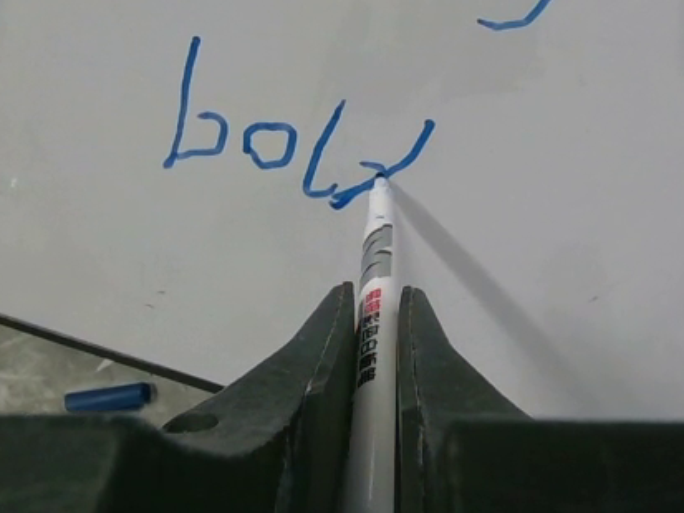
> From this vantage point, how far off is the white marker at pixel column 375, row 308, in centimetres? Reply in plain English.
The camera sees the white marker at pixel column 375, row 308 at a depth of 14.6 cm.
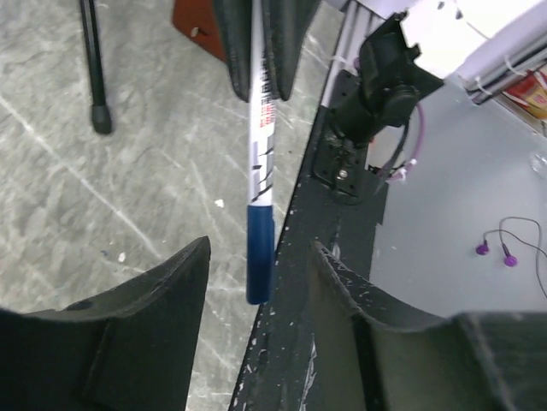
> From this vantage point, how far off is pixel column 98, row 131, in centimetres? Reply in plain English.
The camera sees pixel column 98, row 131 at a depth of 31.2 cm.
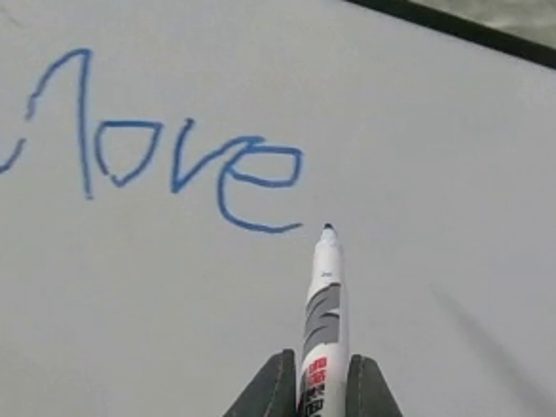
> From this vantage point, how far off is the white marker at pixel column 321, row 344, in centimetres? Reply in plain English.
The camera sees the white marker at pixel column 321, row 344 at a depth of 15.3 cm.
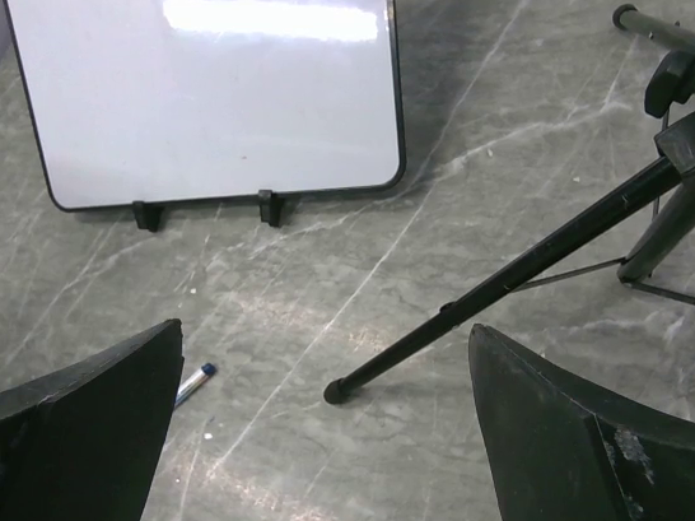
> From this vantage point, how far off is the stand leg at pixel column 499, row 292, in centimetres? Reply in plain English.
The camera sees the stand leg at pixel column 499, row 292 at a depth of 26.5 cm.
